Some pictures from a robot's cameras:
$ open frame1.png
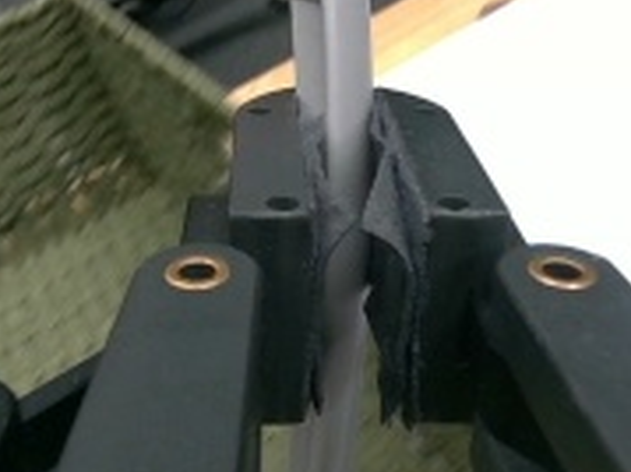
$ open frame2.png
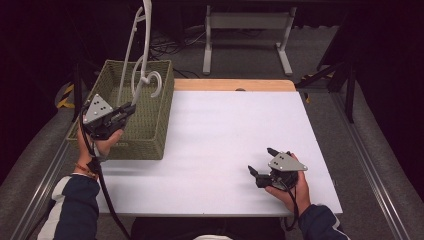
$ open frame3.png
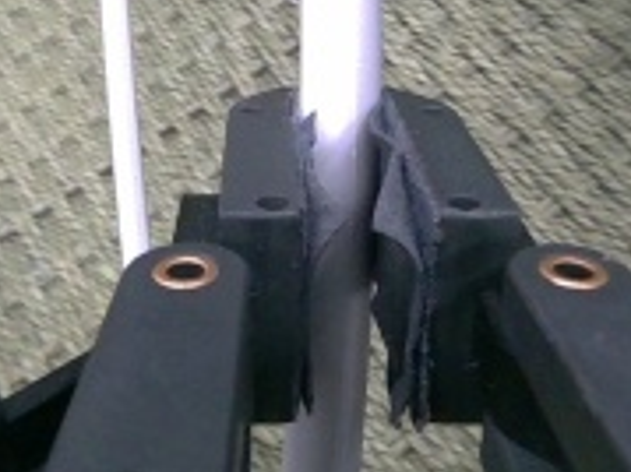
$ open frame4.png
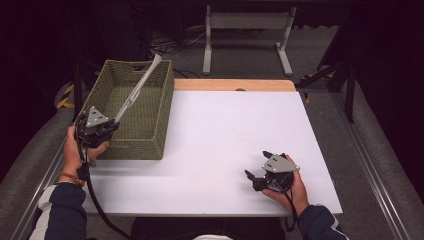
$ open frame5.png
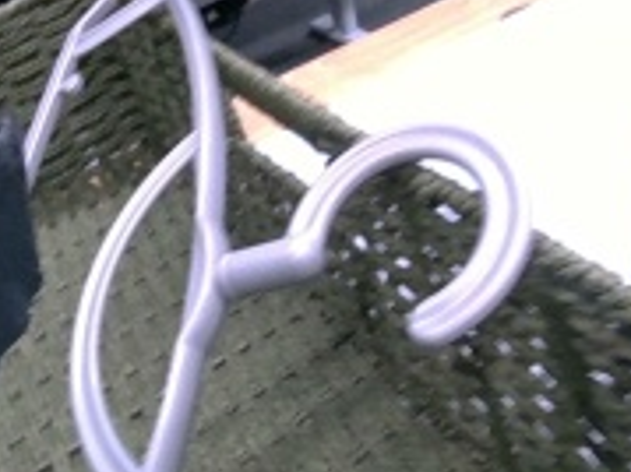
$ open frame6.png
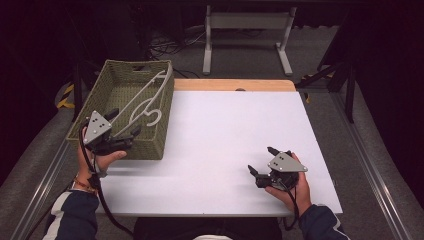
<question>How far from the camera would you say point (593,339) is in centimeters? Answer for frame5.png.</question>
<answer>16.9 centimetres</answer>
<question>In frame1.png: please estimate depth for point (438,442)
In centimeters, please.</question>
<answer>28.4 centimetres</answer>
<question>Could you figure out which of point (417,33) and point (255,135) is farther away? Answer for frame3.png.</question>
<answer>point (417,33)</answer>
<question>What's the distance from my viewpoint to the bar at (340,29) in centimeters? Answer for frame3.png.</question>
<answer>10.1 centimetres</answer>
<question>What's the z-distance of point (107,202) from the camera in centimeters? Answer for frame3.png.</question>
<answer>24.5 centimetres</answer>
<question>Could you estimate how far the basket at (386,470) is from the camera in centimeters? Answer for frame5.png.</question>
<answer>26.9 centimetres</answer>
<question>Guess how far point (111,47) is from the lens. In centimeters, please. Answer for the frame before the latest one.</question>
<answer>42.5 centimetres</answer>
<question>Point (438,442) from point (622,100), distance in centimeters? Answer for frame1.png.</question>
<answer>24.8 centimetres</answer>
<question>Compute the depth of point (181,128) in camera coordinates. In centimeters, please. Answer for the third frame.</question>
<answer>25.1 centimetres</answer>
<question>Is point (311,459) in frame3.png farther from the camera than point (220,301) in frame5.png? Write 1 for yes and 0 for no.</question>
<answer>0</answer>
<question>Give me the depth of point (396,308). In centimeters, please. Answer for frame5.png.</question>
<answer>26.2 centimetres</answer>
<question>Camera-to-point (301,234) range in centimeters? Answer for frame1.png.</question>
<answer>8.4 centimetres</answer>
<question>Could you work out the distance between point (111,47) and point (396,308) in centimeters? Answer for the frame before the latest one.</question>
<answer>25.3 centimetres</answer>
